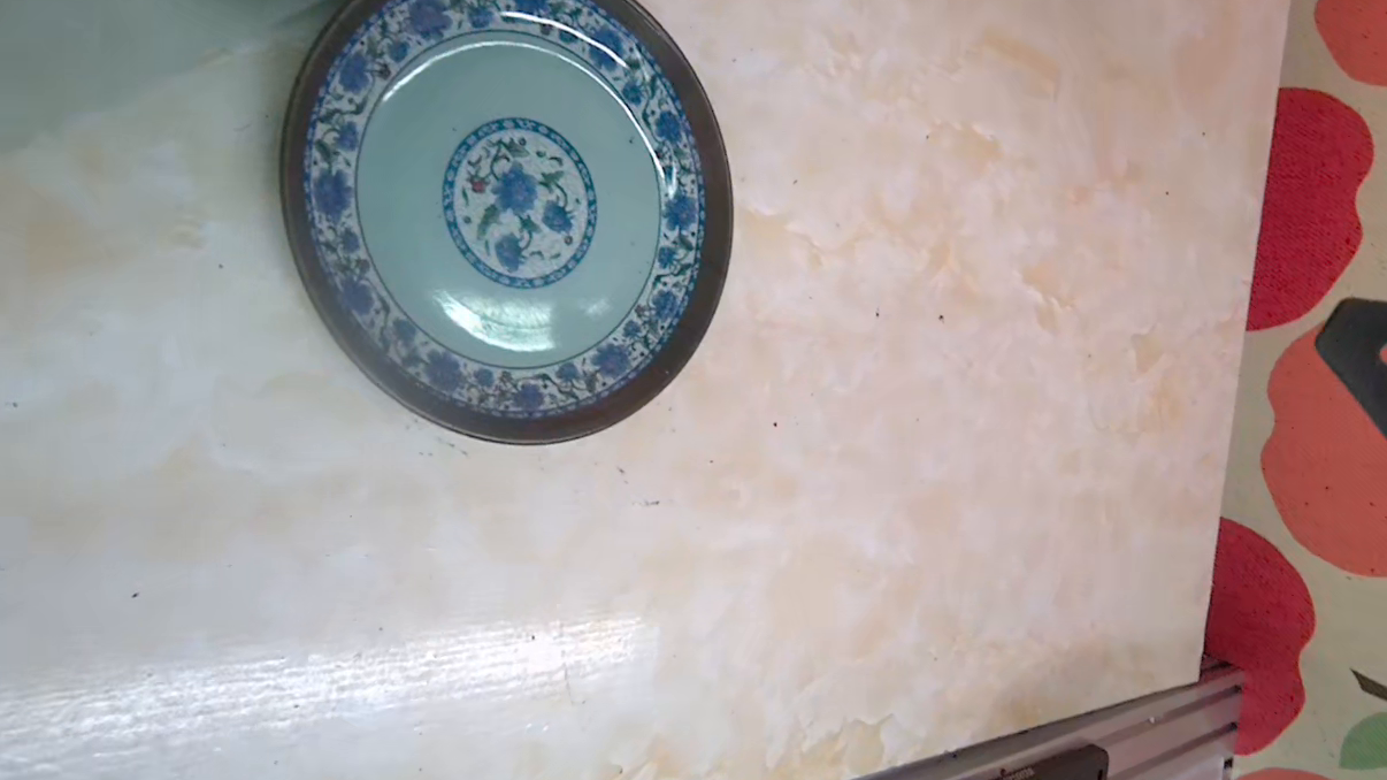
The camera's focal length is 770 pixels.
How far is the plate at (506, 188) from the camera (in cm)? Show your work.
True size ≈ 15.0 cm
Edges: (349, 353), (668, 34)
Size in pixels = sqrt((668 - 349)^2 + (353 - 34)^2) = 451 px
Depth = focal length * true size / size in pixels = 770 * 15.0 / 451 = 25.6 cm
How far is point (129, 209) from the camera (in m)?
0.212
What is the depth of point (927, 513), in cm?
40.5
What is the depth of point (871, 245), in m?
0.366
